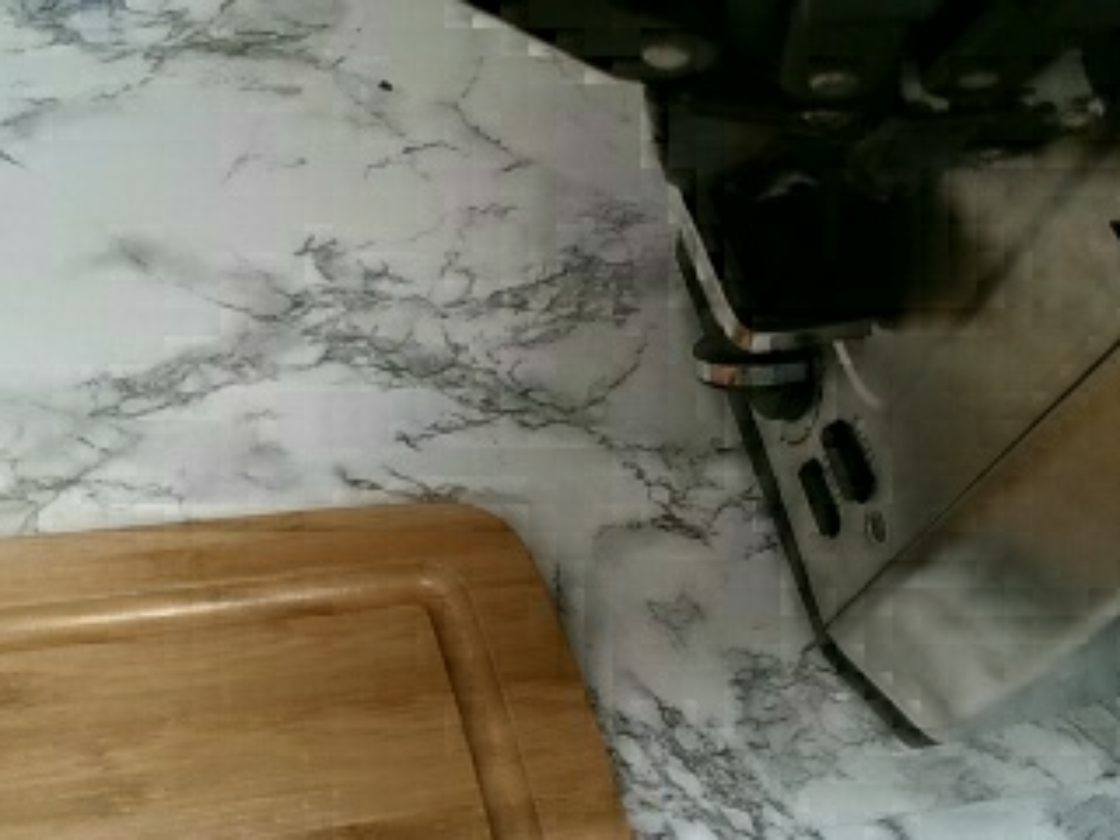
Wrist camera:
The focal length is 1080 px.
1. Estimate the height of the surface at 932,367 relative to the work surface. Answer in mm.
It's 98mm up.
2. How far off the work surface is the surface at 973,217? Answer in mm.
It's 123mm up.
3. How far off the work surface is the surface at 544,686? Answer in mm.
It's 18mm up.
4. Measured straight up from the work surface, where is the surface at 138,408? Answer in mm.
Its height is 0mm.
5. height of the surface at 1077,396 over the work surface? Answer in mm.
It's 122mm up.
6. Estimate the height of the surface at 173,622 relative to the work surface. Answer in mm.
Its height is 19mm.
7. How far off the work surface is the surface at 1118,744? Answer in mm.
Its height is 0mm.
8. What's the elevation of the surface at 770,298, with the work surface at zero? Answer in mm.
It's 87mm up.
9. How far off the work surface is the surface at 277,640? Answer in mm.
Its height is 19mm.
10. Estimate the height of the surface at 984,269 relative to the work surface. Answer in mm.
It's 120mm up.
